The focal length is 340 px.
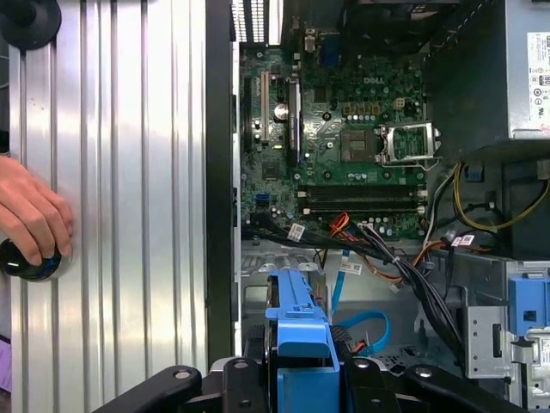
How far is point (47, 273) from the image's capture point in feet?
1.366

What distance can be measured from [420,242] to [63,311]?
469 mm

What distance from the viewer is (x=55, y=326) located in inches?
17.31

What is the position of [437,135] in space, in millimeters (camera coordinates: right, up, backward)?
(197, 89, -406)

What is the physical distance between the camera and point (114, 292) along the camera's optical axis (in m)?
0.440

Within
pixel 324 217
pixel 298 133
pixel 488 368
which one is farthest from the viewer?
pixel 324 217

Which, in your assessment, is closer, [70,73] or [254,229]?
[254,229]

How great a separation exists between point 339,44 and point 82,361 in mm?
508

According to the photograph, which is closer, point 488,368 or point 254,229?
point 488,368

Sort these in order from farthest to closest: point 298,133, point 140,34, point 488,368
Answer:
point 140,34
point 298,133
point 488,368

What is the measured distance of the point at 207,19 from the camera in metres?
0.272

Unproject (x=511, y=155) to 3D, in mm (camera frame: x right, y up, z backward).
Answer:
(263, 60, -371)

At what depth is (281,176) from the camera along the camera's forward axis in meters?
0.429

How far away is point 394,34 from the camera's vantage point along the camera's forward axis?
0.357 m

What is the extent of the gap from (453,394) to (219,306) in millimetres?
197

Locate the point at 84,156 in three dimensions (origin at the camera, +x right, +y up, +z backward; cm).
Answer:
(-24.6, 7.1, -44.2)

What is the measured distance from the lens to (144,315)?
44.3 cm

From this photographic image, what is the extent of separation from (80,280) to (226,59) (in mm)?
344

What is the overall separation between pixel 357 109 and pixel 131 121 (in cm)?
29.3

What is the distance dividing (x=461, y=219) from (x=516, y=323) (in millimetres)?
159

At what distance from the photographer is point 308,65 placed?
0.433m

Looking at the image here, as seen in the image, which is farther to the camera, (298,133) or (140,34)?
(140,34)

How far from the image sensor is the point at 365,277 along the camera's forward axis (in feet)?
1.455
